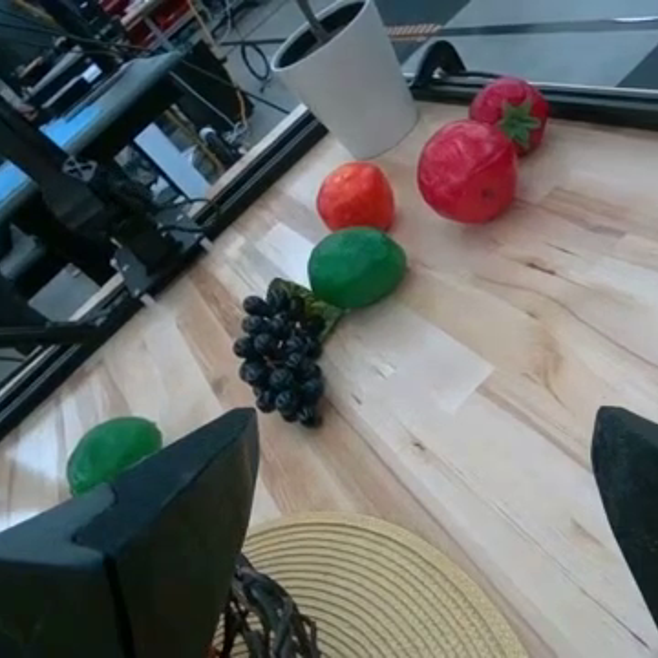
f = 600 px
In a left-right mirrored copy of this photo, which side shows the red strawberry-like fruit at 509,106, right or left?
left
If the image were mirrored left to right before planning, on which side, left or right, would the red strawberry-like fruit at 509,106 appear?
left
